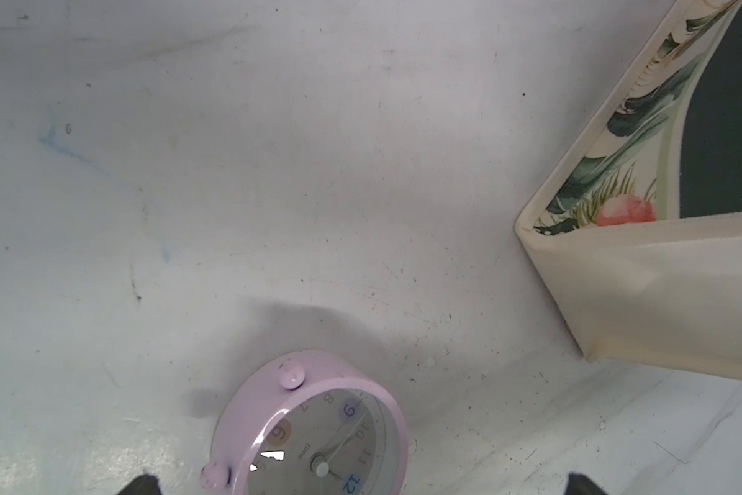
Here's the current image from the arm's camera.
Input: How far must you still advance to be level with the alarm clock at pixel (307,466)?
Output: approximately 6.4 cm
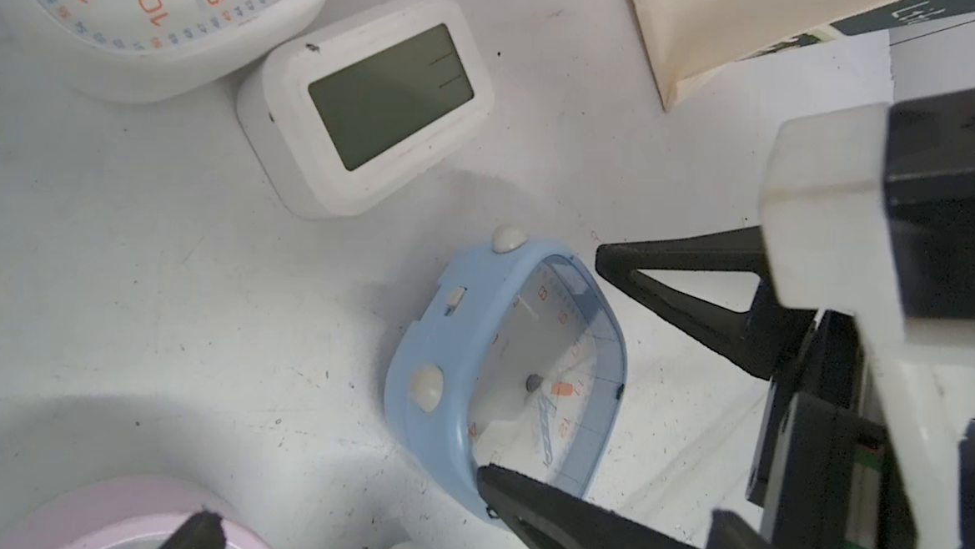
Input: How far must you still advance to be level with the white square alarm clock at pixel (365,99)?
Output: approximately 12.2 cm
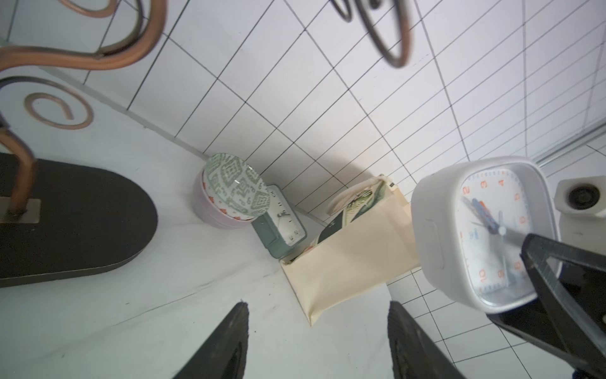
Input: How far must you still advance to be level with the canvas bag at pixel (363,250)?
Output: approximately 23.7 cm
